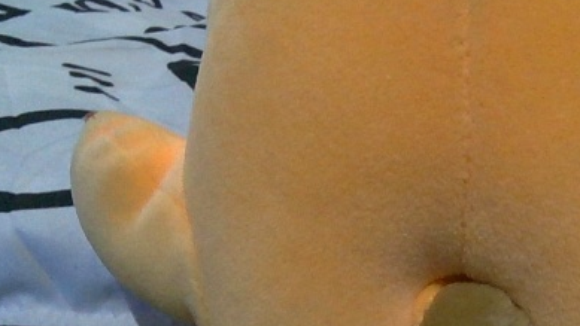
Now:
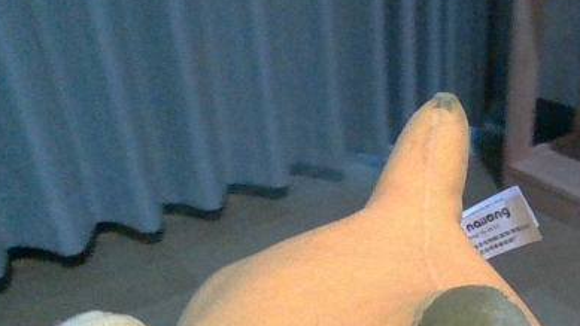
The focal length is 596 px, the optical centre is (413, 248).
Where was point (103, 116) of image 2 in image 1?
hidden
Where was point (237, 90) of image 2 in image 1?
hidden
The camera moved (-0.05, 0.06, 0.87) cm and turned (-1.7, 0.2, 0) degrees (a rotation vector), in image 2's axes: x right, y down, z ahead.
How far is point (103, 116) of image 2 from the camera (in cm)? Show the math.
Match in image 1: hidden, so can't triangulate
Estimated depth ~ 107.6 cm
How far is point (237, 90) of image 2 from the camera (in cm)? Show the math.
Match in image 1: hidden, so can't triangulate
Estimated depth ~ 119.2 cm
